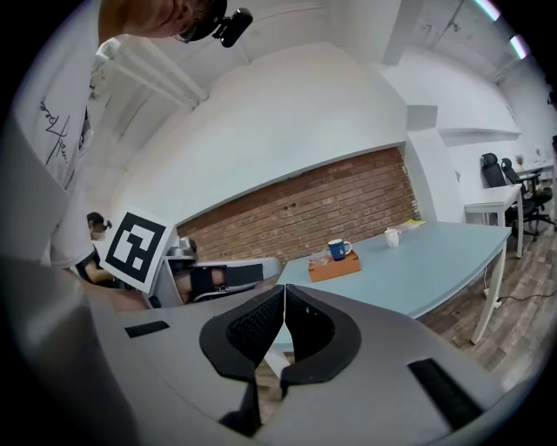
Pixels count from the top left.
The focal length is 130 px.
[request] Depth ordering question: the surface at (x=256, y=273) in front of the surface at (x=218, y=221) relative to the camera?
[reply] yep
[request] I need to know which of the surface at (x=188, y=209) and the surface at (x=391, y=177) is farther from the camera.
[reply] the surface at (x=188, y=209)
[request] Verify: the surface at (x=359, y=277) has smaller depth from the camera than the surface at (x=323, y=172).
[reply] yep
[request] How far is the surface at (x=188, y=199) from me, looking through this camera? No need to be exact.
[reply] 1144 mm
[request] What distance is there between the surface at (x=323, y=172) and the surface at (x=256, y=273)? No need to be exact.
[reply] 1042 mm
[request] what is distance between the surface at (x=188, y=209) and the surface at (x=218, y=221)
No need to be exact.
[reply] 336 mm
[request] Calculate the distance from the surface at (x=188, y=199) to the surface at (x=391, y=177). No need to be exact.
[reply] 1873 mm
